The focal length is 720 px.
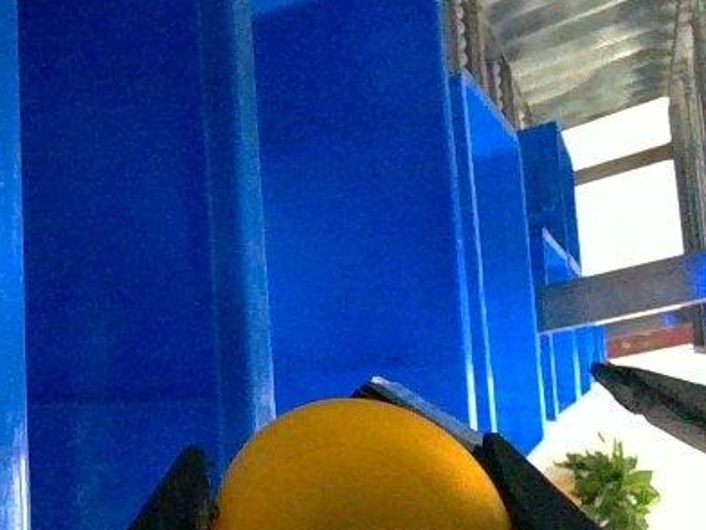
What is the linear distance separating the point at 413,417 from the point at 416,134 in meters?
0.478

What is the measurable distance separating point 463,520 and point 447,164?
481mm

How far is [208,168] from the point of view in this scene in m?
0.255

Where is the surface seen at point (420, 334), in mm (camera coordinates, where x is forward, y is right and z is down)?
(532, 48, 51)

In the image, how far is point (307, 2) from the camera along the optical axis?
1.952ft

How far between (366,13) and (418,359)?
0.886 feet

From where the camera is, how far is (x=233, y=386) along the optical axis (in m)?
0.243

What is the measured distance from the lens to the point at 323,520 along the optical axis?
0.262 feet

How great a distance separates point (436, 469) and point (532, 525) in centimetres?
1.2

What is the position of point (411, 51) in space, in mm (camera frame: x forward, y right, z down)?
(561, 43, -160)

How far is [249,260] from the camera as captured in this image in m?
0.251

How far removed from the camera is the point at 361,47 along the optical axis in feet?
1.877

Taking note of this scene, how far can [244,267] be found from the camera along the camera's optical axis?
0.250 metres

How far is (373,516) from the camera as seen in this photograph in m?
0.080

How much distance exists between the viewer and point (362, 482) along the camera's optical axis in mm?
81

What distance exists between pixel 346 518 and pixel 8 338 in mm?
96

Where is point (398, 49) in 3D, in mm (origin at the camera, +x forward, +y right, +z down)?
(563, 33, -162)
